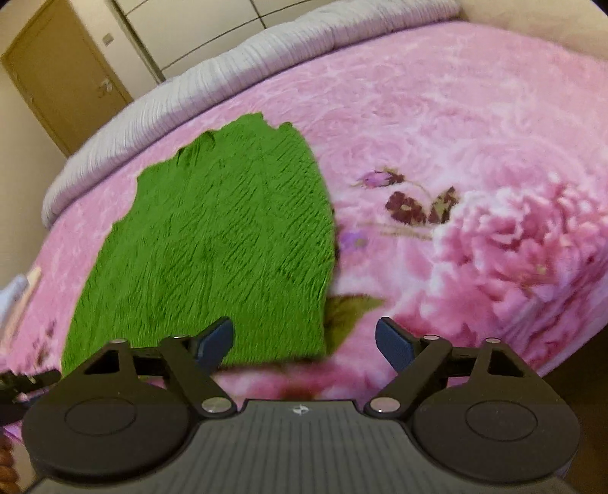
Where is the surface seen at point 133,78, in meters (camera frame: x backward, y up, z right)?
(-1.588, 1.405, -1.307)

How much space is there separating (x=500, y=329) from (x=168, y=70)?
7.881 feet

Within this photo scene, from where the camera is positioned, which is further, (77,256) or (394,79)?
(77,256)

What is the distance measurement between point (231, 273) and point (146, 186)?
0.428 meters

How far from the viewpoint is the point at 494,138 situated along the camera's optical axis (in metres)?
0.246

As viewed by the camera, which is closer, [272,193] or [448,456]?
[448,456]

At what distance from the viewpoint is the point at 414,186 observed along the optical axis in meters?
0.247

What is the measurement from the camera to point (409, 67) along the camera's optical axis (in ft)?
1.562

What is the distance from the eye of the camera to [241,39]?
5.284 feet

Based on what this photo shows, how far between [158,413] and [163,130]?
1.015m

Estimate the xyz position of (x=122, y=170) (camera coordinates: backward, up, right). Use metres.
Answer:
(-0.840, 0.320, -0.646)

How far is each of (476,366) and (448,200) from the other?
18.8cm

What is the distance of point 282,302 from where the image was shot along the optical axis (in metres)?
0.206

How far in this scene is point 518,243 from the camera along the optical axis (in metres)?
0.168

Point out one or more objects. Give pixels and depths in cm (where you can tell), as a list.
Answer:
- wooden door (64, 84)
- pink flowered bedspread (475, 151): 24.5 cm
- grey quilt (235, 79): 77.0 cm

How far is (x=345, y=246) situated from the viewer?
23.2cm

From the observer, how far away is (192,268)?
273 mm

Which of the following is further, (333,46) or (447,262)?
(333,46)
